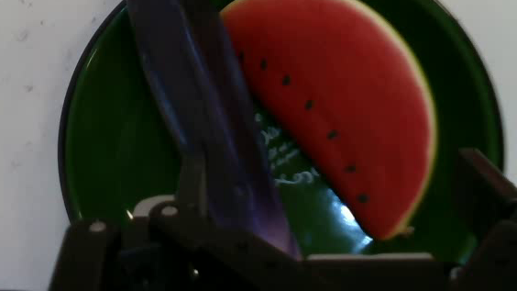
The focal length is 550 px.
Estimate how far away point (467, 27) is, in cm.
32.4
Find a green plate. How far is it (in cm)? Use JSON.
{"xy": [118, 160], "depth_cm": 30.7}
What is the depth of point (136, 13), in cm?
29.2
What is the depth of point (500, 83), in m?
0.31
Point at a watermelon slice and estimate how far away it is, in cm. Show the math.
Location: (326, 63)
Edge pixels: (294, 137), (406, 45)
Apparent size = √((406 − 294)² + (137 − 45)²) = 145 px
Real size ≈ 7.6 cm
Distance = focal length × real size / apparent size = 550 × 7.6 / 145 = 28.8 cm
